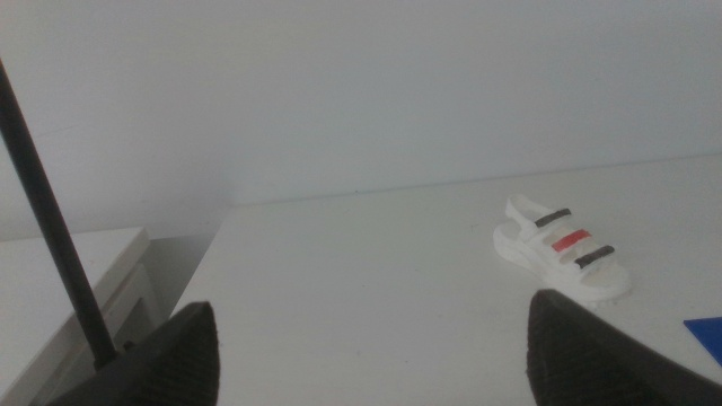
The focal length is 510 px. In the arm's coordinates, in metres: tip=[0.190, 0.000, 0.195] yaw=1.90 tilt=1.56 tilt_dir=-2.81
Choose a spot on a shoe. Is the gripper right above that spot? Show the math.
Shoe: at (563, 248)
Going straight down, the gripper lands: below the image
Gap right in the image ~ 0.146 m
Gap up in the image ~ 0.268 m
Image right, in the arm's axes = (cos(yaw), sin(yaw)) = (cos(1.90), sin(1.90)) = (-0.323, 0.946)
Image up, in the arm's axes = (-sin(yaw), cos(yaw)) = (-0.946, -0.323)
Move = gap right * image right + gap up * image up = 0.146 * (-0.323, 0.946) + 0.268 * (-0.946, -0.323) = (-0.301, 0.052) m
Target = tip + move = (0.190, 0.000) + (-0.301, 0.052) = (-0.111, 0.052) m
Distance to move = sqrt((-0.301)**2 + 0.052**2) = 0.305 m
Lined up (within 0.02 m)? 0.305 >= 0.02, so no
